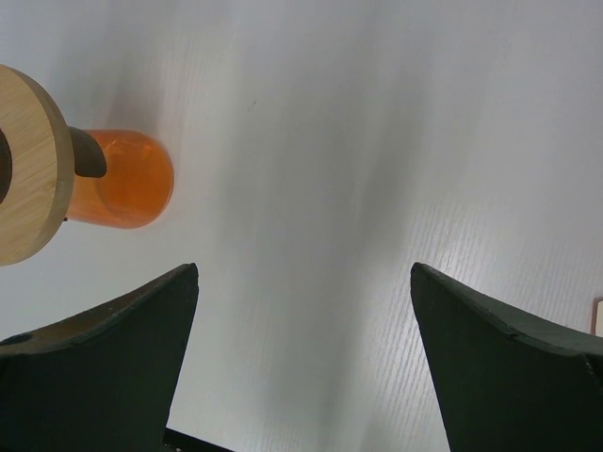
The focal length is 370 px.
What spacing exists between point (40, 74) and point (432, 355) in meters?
0.432

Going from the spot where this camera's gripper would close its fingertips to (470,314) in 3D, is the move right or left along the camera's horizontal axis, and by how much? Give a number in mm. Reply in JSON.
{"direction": "right", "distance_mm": 43}

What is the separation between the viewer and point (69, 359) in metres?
0.069

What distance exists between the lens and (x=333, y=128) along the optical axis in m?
0.304

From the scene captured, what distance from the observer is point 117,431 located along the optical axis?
0.283 ft

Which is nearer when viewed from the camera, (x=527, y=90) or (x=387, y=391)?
(x=527, y=90)

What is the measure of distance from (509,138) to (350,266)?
156mm

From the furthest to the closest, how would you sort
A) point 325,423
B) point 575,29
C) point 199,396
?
point 199,396 > point 325,423 > point 575,29

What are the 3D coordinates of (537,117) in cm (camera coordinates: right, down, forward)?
(17.3, -8.3, 27.1)

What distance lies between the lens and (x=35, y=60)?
0.360 m

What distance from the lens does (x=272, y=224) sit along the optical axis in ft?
1.048

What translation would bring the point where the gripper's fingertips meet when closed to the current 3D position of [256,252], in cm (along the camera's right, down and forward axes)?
(-4.2, 0.4, 17.5)

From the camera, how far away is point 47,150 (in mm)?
200

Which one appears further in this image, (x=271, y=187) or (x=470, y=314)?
(x=271, y=187)

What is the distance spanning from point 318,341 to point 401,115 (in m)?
0.200

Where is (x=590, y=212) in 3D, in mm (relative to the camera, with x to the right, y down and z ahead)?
(210, -12, 268)

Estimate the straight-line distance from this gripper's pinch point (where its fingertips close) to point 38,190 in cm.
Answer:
15.9

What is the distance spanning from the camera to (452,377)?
0.348 feet

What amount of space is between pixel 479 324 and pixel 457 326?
0.014 m

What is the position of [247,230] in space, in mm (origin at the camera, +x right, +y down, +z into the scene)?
(-51, 1, 325)

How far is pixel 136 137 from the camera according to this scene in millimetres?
325

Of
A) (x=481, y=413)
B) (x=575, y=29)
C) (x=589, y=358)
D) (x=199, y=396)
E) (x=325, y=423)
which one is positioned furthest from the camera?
(x=199, y=396)

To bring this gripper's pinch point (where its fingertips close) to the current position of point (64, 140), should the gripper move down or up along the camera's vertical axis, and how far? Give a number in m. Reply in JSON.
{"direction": "up", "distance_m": 0.066}

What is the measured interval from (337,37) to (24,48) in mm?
312

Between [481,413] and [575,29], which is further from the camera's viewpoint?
[575,29]

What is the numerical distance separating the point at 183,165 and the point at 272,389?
0.715 feet

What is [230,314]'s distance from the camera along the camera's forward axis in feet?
1.094
